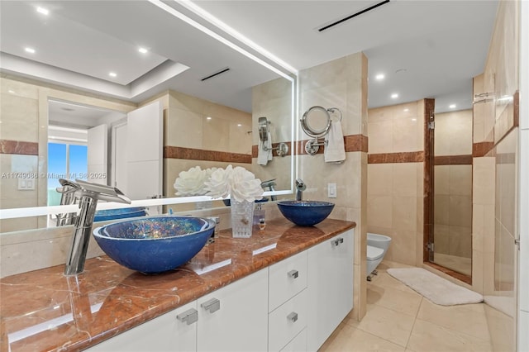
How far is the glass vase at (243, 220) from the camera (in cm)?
138.6
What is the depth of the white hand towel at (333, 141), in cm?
200.8
